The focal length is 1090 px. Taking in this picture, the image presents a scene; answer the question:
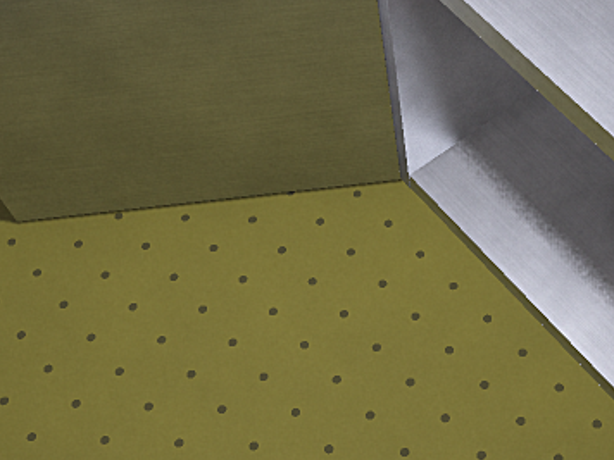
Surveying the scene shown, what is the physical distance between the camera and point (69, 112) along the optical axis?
0.63 metres

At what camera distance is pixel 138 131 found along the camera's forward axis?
2.124 ft

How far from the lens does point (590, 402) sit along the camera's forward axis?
1.970 feet

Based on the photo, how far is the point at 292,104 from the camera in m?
0.63
